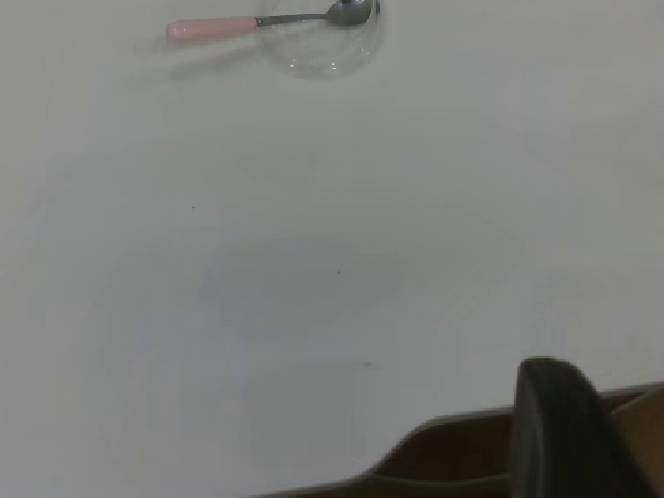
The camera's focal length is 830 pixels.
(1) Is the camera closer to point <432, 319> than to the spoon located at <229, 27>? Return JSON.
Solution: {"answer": true}
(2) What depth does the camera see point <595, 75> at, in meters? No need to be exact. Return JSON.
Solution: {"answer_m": 0.55}
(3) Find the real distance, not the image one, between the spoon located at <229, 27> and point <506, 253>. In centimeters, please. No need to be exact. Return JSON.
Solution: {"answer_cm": 24}
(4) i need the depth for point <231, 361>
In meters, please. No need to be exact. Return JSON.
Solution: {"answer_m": 0.48}
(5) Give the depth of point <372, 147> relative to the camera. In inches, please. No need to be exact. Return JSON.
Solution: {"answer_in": 21}
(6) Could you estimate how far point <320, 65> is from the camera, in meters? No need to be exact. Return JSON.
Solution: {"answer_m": 0.56}
